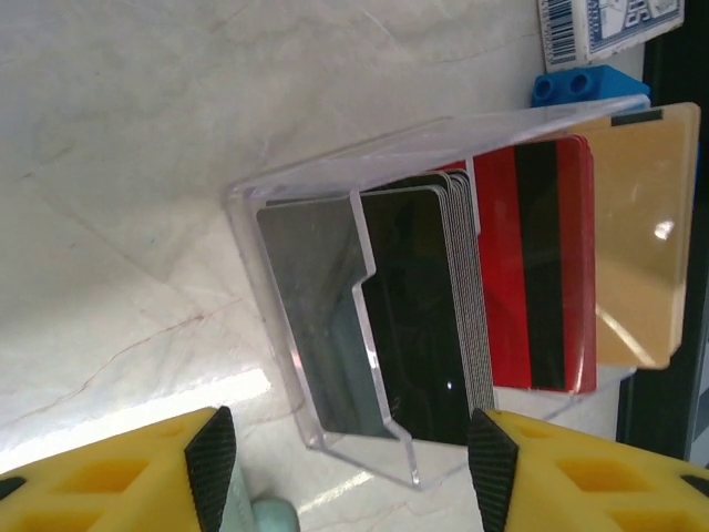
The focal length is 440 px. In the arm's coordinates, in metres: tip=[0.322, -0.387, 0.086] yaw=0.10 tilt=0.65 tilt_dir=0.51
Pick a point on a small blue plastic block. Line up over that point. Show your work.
Small blue plastic block: pixel (602, 82)
Going straight down, the gripper lands at: (240, 341)
Offset right in the image ≈ 0.140 m
Offset up in the image ≈ 0.090 m
Image right, in the arm's axes = (cos(yaw), sin(yaw)) = (cos(0.10), sin(0.10)) = (0.995, 0.100)
Image up, in the arm's axes = (-sin(yaw), cos(yaw)) = (-0.100, 0.995)
Move = offset right * image right + offset up * image up = 0.140 * (0.995, 0.100) + 0.090 * (-0.100, 0.995) = (0.130, 0.104) m
Goal = tip + move = (0.322, -0.387) + (0.130, 0.104) = (0.452, -0.283) m
Distance to move = sqrt(0.130^2 + 0.104^2) = 0.166 m
Already lined up (within 0.02 m)? 0.166 >= 0.02, so no
